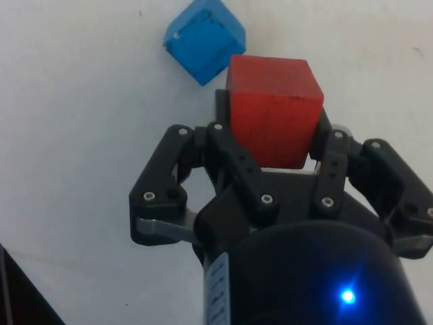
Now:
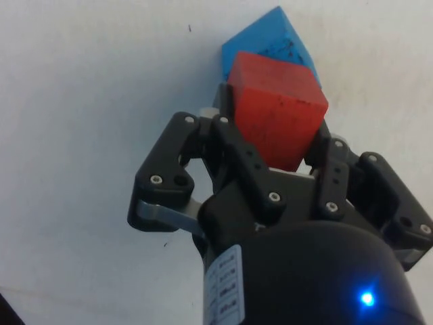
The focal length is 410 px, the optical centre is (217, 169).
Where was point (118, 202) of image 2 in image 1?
[108, 175]
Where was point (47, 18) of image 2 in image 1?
[29, 16]
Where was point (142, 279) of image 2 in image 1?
[140, 250]
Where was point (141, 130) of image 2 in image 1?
[117, 106]
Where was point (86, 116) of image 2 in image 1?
[70, 97]
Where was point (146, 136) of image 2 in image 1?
[122, 111]
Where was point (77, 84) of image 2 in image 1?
[59, 69]
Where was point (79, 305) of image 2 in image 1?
[89, 278]
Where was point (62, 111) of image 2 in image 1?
[50, 94]
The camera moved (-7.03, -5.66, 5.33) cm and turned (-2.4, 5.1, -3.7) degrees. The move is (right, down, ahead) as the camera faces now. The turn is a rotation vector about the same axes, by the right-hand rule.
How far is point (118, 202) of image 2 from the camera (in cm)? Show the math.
In image 1: (108, 175)
Lens distortion: small
Corrected for the turn = (108, 175) rotated by (2.4, -5.1, 3.7) degrees = (68, 149)
Parallax in y = 149 − 202 = -53 px
Pixels from centre = 149 − 169 = -20 px
Depth = (focal length × move down − pixels from centre × move ahead) ÷ parallax = (410 × (-5.66) − (-20) × 5.33) ÷ (-53) = (-2320.6 − (-106.6)) ÷ (-53) = -2214 ÷ (-53) = 41.8 cm
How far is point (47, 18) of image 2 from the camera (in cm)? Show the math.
In image 1: (29, 16)
Lens distortion: small
Corrected for the turn = (29, 16) rotated by (2.4, -5.1, 3.7) degrees = (-9, -25)
Parallax in x = -9 − 47 = -56 px
Pixels from centre = -9 − 217 = -226 px
Depth = (focal length × move right − pixels from centre × move ahead) ÷ parallax = (410 × (-7.03) − (-226) × 5.33) ÷ (-56) = (-2882.3 − (-1204.58)) ÷ (-56) = -1677.72 ÷ (-56) = 30.0 cm
